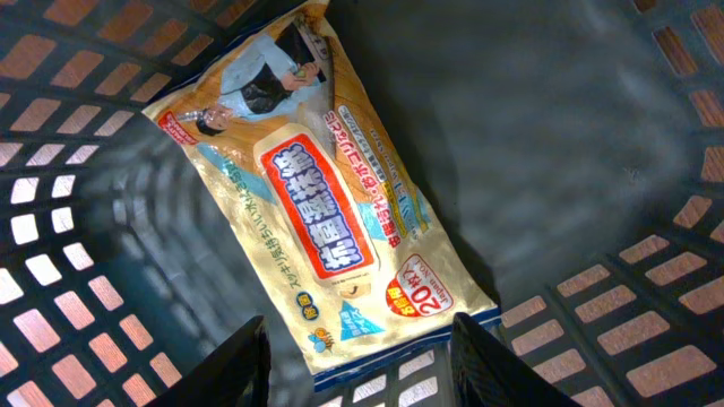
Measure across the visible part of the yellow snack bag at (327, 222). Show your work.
True size ≈ 20.3 cm
Endpoints: (231, 51), (401, 354)
Size in the image = √((401 - 231)² + (354 - 51)²) = 347 px
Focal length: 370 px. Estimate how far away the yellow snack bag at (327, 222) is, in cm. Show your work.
Distance = focal length · true size / size in the image = 370 · 20.3 / 347 = 21.6 cm
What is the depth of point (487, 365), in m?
0.070
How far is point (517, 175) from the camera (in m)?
0.217
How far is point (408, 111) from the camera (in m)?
0.223
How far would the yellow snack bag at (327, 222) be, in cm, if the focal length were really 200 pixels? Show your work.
Distance = focal length · true size / size in the image = 200 · 20.3 / 347 = 11.7 cm
